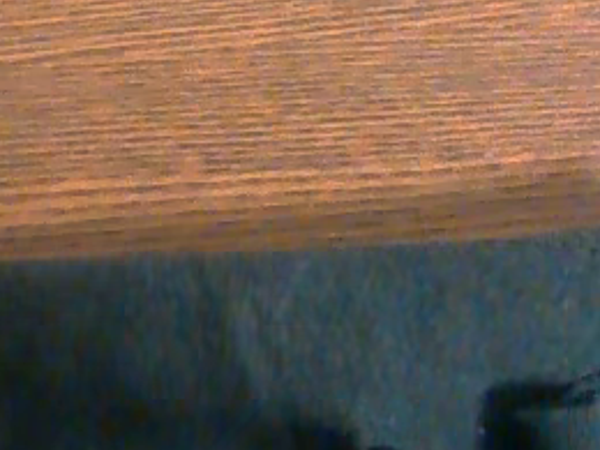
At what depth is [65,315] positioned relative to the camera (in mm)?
99

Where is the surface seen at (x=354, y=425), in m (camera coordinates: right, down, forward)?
(0.006, 0.026, 0.101)

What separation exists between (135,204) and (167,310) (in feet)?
0.079

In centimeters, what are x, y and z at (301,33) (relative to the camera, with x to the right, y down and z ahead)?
(0.0, -3.4, 13.8)

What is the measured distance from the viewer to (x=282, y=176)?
0.127m

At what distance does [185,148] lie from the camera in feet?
0.407

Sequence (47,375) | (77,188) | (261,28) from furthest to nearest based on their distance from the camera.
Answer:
1. (261,28)
2. (77,188)
3. (47,375)

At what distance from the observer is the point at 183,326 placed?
101 mm

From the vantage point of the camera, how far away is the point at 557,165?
0.467ft

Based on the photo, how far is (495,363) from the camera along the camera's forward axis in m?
0.108

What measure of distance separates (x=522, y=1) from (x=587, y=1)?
1.3 centimetres

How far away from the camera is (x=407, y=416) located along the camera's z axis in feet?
0.339

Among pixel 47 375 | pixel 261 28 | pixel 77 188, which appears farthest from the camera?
pixel 261 28

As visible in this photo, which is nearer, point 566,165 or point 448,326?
point 448,326

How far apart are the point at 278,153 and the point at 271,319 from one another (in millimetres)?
35

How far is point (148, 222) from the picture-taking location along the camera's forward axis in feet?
0.386

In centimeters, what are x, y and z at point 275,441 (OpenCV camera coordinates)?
(-0.3, 2.8, 9.9)

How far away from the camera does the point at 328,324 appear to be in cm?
10.5

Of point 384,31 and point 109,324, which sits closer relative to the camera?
point 109,324

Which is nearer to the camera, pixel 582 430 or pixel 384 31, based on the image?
pixel 582 430

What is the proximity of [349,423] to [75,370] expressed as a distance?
0.037m

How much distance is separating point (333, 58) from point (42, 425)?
0.267 ft
